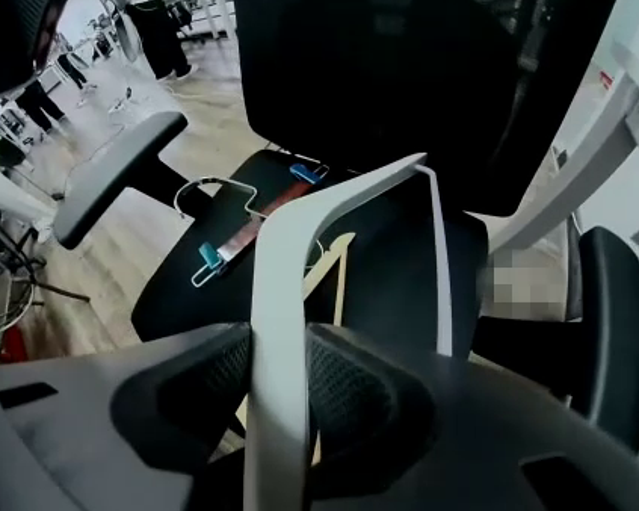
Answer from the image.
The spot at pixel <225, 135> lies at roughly 1197 mm from the camera.
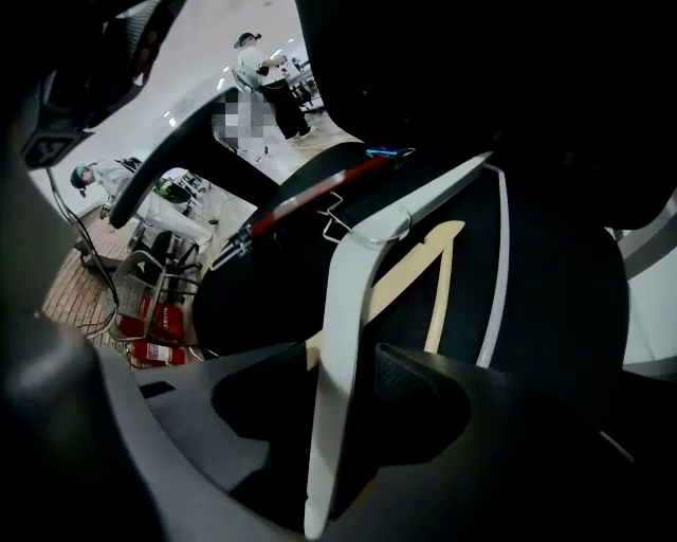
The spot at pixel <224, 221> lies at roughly 1526 mm from the camera.
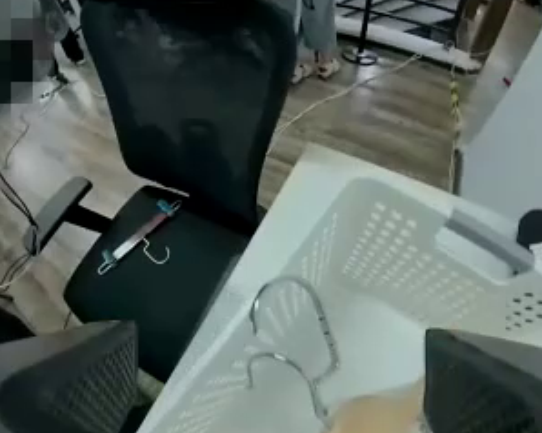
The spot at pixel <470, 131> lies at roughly 1379 mm from the camera.
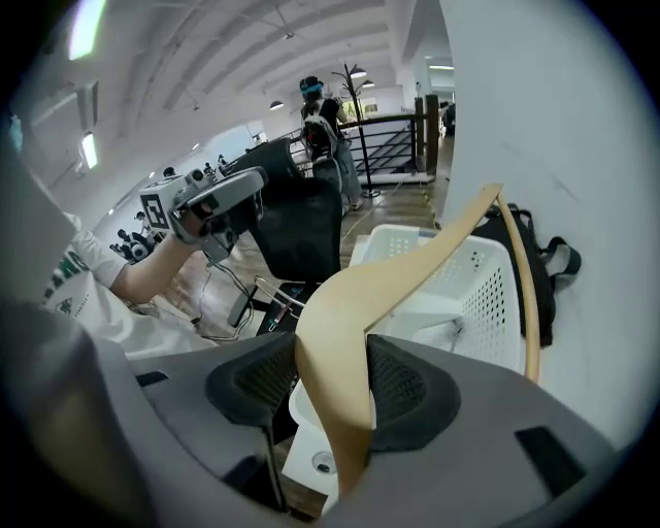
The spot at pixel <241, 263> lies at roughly 2116 mm from the camera.
